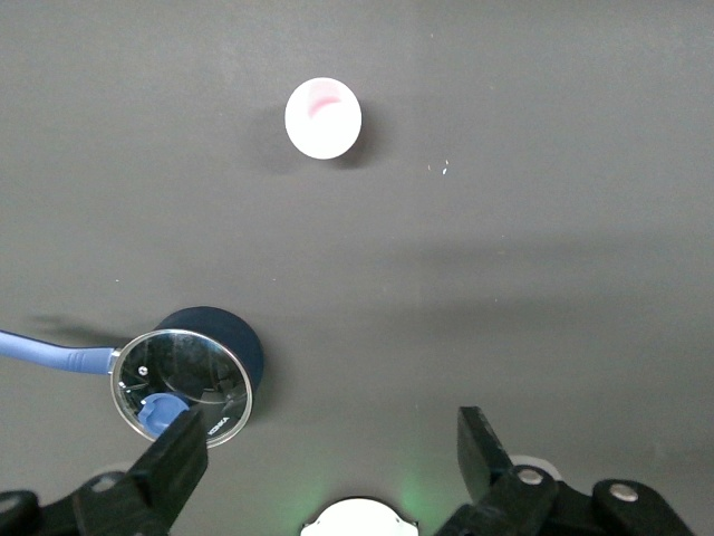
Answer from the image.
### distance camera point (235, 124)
50.2 cm.

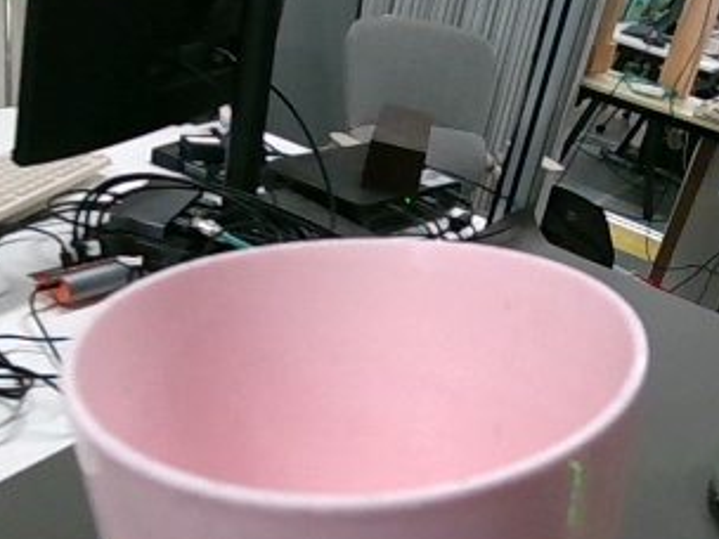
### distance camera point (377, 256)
13.2 cm.

